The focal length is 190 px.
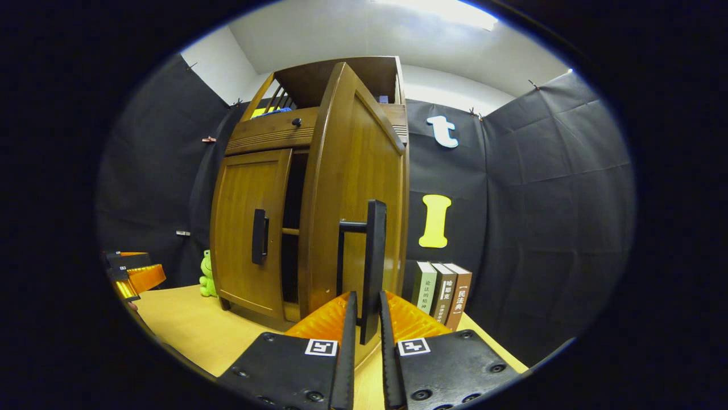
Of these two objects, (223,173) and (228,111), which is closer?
(223,173)

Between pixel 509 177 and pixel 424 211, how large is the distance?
1.945 ft

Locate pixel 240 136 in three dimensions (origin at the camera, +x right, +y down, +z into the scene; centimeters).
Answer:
(-40.8, -26.8, 45.2)

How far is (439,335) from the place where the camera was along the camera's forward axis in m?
0.063

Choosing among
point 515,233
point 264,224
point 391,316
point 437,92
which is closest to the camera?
point 391,316

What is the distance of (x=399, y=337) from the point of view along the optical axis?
0.069m

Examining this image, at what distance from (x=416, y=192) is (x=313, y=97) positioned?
34.22 inches

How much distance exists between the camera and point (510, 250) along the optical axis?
748 millimetres

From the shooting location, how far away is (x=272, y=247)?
39.8cm

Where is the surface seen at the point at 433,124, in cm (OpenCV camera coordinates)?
(45.4, -64.3, 105.3)

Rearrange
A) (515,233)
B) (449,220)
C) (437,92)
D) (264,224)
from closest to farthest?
(264,224) < (515,233) < (449,220) < (437,92)

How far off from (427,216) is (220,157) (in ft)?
4.582

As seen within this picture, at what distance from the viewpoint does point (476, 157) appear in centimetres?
104.0

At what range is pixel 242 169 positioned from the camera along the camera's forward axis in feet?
1.421

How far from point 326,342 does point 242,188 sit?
50.9 centimetres

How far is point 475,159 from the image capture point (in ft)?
3.404

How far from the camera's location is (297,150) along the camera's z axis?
43.7 cm

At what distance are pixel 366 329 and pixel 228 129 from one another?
56.87 inches

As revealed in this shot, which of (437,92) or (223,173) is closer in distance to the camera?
(223,173)

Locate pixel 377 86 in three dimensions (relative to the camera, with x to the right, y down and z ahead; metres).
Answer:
(0.062, -0.703, 0.733)

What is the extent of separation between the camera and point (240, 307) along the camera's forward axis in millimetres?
470

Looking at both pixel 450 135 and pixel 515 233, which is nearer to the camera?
pixel 515 233

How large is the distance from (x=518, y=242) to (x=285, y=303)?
3.515 ft
